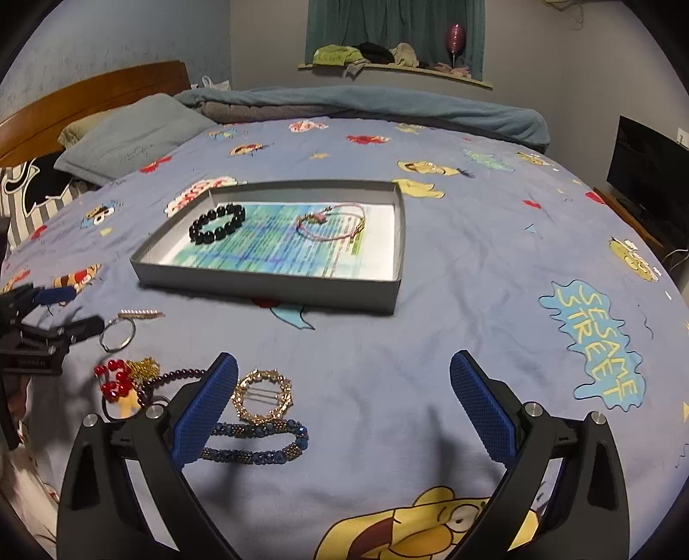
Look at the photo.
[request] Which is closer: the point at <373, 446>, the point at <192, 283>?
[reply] The point at <373, 446>
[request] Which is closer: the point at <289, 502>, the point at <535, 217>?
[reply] The point at <289, 502>
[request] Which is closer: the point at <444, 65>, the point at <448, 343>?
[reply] The point at <448, 343>
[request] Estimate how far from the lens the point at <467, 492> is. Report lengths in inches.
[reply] Approximately 3.9 inches
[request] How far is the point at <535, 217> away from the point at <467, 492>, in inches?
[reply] Approximately 15.9 inches
